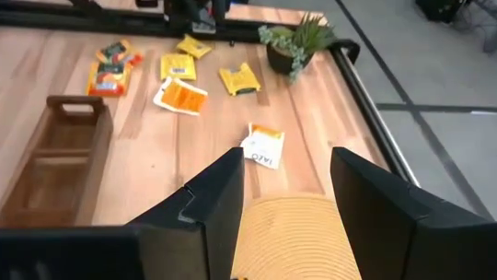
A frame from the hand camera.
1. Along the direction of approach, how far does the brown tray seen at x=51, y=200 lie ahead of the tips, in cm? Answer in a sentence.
Ignoring sideways offset, the brown tray seen at x=51, y=200 is ahead of the fingertips along the gripper's axis by 20.8 centimeters.
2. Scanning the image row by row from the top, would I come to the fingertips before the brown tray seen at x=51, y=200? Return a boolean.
True.
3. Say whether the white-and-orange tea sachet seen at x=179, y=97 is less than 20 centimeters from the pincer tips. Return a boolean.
False
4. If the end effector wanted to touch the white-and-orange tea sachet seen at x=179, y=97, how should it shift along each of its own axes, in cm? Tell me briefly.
Shift 16.0 centimeters left, 10.4 centimeters down and 40.2 centimeters forward.
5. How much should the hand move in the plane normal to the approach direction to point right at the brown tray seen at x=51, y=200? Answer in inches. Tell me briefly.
You'd move 10.8 inches left and 6.9 inches down.
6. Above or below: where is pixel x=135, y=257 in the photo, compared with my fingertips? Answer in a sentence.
Pixel x=135, y=257 appears below the fingertips in the photo.
